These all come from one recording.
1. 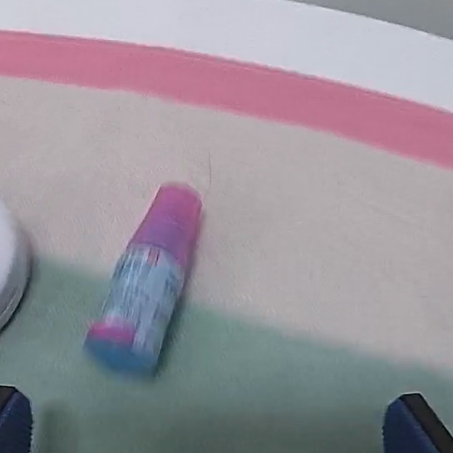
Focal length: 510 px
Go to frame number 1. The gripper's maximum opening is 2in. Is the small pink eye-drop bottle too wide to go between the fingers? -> No
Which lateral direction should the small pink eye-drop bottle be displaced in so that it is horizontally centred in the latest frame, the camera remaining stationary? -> Right
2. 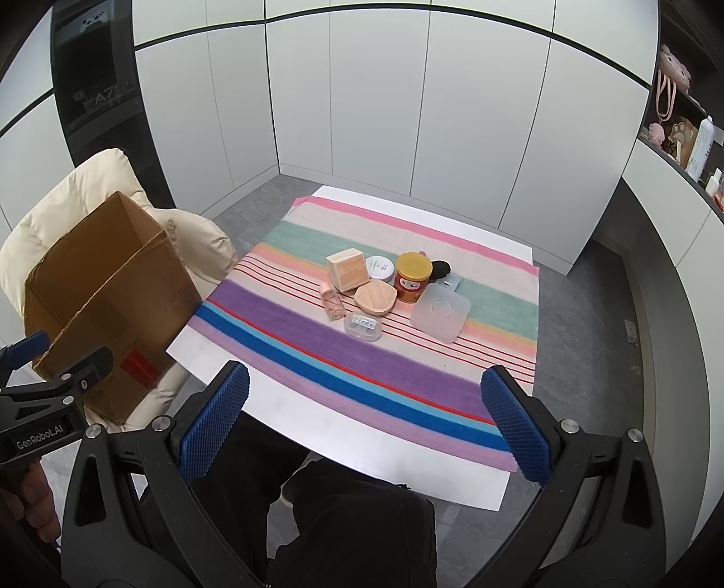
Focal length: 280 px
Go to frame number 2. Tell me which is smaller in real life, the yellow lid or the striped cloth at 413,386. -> The yellow lid
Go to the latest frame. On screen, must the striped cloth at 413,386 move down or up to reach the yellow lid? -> Up
